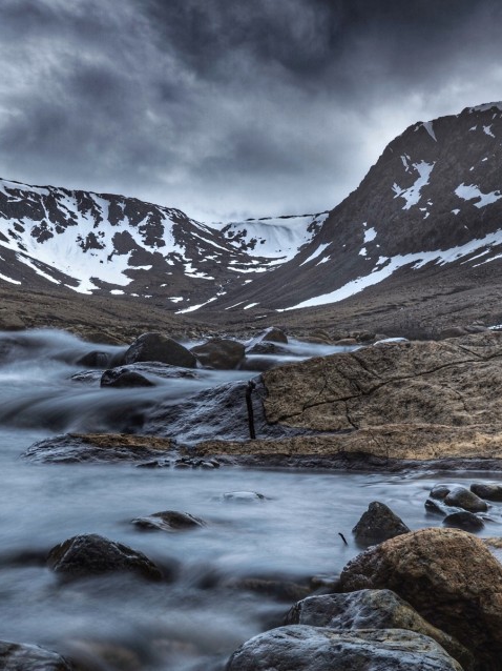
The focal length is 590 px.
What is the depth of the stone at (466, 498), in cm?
496.5
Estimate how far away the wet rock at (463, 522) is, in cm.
453.9
